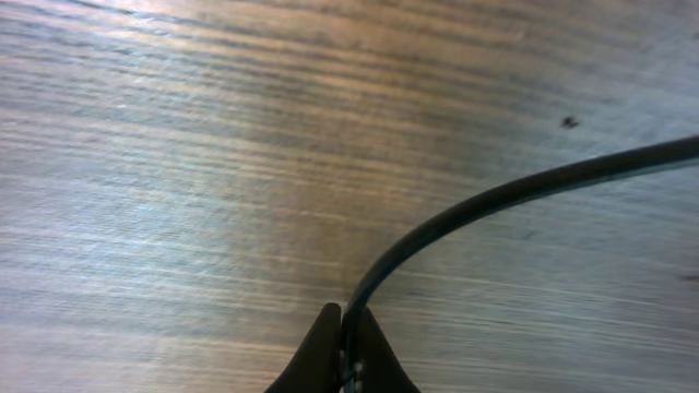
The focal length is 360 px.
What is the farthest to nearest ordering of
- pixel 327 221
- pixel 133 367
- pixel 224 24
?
1. pixel 133 367
2. pixel 327 221
3. pixel 224 24

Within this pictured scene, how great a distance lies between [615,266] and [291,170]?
0.101 m

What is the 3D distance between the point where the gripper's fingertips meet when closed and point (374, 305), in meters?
0.015

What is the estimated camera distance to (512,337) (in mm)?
117

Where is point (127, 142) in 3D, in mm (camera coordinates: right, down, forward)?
(-52, -13, 82)

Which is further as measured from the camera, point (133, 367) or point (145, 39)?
point (133, 367)

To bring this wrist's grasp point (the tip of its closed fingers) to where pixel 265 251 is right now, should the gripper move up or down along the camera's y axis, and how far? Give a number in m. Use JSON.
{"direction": "up", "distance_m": 0.019}

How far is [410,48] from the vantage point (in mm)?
77

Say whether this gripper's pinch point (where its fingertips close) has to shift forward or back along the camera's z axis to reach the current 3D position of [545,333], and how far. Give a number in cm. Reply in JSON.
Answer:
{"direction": "forward", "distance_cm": 2.2}

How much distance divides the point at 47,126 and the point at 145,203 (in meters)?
0.026

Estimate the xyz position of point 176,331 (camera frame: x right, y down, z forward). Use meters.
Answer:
(-0.053, 0.041, 0.108)

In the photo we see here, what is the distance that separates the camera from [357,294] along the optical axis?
105 millimetres

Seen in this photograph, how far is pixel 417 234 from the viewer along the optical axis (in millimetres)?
96

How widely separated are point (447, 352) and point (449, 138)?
7.5 cm

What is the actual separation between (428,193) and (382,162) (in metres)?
0.015

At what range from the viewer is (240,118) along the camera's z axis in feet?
0.267

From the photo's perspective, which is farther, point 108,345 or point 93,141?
point 108,345

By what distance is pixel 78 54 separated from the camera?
0.242 ft

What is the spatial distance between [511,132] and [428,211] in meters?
0.028

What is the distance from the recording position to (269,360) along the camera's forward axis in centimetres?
11.6

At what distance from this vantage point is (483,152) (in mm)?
88

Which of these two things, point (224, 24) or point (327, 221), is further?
point (327, 221)

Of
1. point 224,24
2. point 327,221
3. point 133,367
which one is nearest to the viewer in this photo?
point 224,24

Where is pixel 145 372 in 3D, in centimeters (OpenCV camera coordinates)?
(-6.7, 5.8, 11.5)

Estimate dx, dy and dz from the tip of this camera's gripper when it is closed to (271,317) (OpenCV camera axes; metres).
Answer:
(-0.023, 0.003, 0.012)

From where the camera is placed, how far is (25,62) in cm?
7.4

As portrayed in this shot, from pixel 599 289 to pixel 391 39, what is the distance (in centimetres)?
9.9
